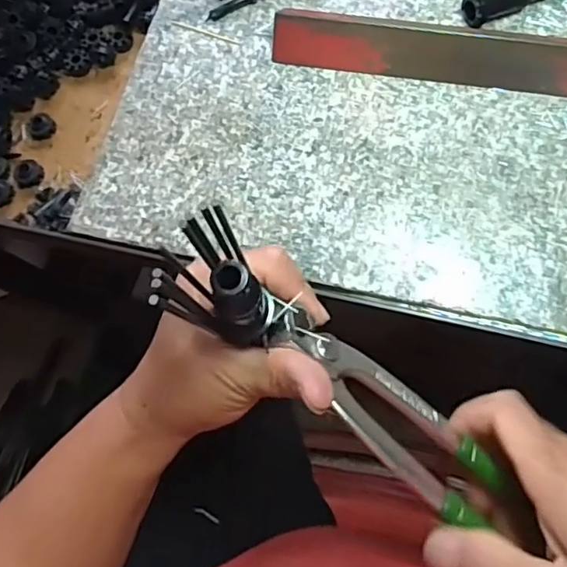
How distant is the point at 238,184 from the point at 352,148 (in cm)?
8.2

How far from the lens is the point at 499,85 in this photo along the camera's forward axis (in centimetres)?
38.8

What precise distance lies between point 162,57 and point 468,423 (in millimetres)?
322

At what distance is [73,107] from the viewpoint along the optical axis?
447 millimetres

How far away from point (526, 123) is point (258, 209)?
19.5 centimetres

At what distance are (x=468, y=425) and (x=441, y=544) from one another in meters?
0.052

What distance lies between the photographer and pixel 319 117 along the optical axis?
0.397 meters

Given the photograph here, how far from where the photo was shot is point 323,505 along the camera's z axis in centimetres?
58.8

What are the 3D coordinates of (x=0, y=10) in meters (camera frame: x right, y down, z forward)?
(-0.222, -0.217, 0.436)

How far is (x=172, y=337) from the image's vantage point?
0.283 metres

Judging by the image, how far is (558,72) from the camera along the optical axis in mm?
374

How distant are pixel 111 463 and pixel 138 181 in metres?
0.179

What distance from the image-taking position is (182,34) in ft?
1.393

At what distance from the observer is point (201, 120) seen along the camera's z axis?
0.406m

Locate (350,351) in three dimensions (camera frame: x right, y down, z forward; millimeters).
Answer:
(32, 27, 283)

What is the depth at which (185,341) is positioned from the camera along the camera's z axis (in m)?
0.279

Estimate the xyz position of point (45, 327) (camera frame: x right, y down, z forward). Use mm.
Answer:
(-434, 59, 1152)
